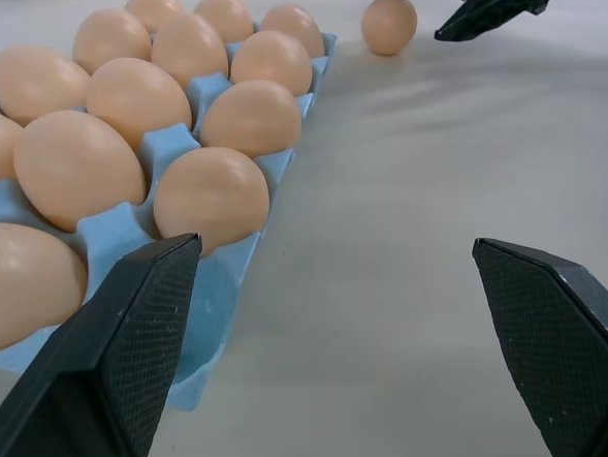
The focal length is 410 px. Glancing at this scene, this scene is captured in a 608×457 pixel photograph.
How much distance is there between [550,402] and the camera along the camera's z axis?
71mm

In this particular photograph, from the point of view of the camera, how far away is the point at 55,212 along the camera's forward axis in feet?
0.441

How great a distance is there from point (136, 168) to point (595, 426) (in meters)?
0.147

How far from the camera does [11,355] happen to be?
104 mm

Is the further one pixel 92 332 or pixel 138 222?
pixel 138 222

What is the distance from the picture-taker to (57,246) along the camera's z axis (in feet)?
0.405

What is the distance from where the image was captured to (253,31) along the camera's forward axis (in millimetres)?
243

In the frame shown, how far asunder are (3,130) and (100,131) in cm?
3.6

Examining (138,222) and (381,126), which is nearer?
(138,222)

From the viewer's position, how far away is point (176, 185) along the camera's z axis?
0.133 metres

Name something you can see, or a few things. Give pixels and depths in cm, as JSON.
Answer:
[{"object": "carton", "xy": [222, 275], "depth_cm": 12.9}, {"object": "loose egg", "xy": [389, 24], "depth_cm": 27.6}]

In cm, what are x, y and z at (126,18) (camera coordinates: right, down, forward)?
(-9.1, -10.7, 20.5)

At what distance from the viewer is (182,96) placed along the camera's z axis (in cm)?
17.3

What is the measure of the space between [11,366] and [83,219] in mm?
47

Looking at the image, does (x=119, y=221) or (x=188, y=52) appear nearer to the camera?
(x=119, y=221)

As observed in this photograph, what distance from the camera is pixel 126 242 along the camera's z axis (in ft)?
0.425

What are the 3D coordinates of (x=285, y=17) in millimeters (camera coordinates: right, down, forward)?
(-10, -120, 228)

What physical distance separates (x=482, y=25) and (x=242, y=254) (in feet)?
0.733
